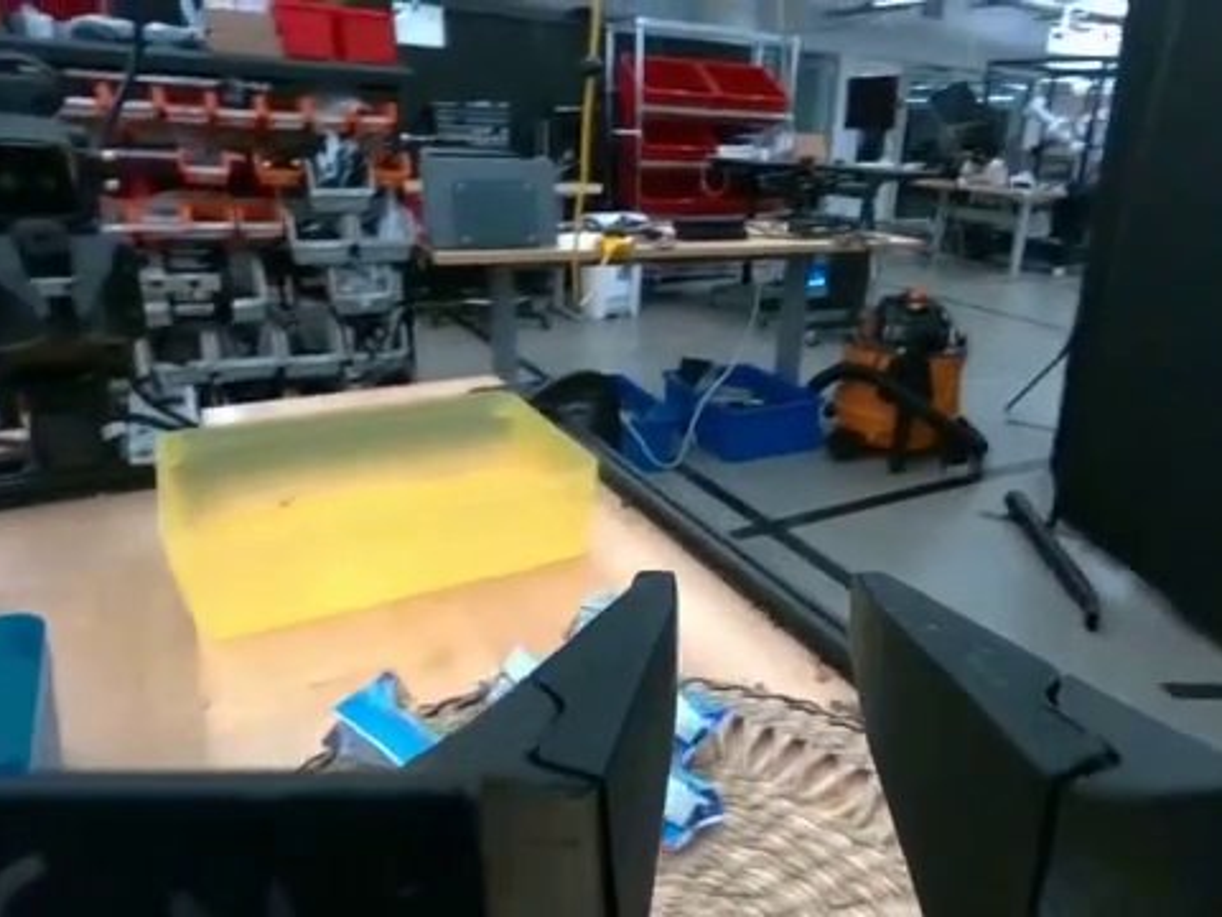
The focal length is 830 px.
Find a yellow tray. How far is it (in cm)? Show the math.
Position in the image: (339, 531)
Opposite edges: (164, 539), (594, 484)
Apparent span = √((594 - 164)² + (539 - 484)²) = 434 px
True span ≈ 24.2 cm
Depth = focal length × true span / apparent span = 830 × 24.2 / 434 = 46.3 cm
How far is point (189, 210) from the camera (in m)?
2.06
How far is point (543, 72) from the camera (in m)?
4.45
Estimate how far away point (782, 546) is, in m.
2.49
